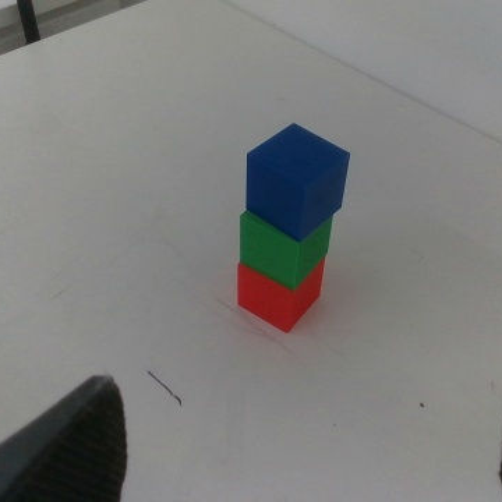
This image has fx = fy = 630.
1. In this wrist-cam shot, is the green cube located at (279, 257) on the left or the right side of the fingers?
left
2. Distance the end effector must still advance to come level with the blue cube located at (299, 165) (millimeters)? Number only.
307
3. In gripper-forward terms, how far away is the green cube located at (279, 257) from the tips (millimeters)? Number only.
325
4. Follow the gripper's pointing line: does it get within 9 millimeters of the blue cube located at (299, 165)?
no
